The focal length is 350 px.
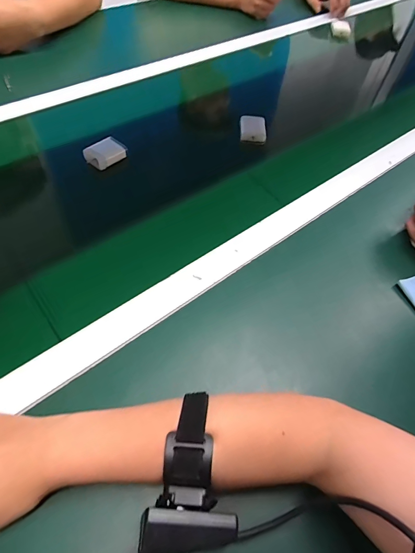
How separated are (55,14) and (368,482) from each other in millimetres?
927

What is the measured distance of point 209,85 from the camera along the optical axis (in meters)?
1.339

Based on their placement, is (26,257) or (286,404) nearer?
(286,404)

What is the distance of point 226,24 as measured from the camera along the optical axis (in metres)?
0.965

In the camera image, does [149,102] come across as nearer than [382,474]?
No

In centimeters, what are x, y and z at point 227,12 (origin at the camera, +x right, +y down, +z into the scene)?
(5.4, -70.6, 93.8)

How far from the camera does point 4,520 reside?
0.256 m

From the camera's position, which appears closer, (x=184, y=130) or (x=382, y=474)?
(x=382, y=474)

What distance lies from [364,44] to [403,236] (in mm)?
1912

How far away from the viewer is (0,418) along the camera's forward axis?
0.294 meters

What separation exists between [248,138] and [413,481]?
515mm

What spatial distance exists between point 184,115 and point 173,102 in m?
0.063

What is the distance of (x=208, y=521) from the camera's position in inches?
10.13

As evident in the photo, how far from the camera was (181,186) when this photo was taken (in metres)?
1.621

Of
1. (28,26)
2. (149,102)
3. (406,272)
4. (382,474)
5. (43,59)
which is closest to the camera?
(382,474)

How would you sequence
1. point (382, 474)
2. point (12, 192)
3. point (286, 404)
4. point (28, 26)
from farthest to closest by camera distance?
point (12, 192)
point (28, 26)
point (286, 404)
point (382, 474)

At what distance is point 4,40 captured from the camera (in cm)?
66.1

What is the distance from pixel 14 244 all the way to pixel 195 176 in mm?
832

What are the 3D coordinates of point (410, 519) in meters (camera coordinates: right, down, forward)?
(0.121, 0.144, 0.208)

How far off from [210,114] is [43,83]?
29.42 inches

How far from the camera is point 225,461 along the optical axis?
10.30 inches

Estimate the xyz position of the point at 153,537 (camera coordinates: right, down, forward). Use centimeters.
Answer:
(-3.8, 18.4, 24.7)

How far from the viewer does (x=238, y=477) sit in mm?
261
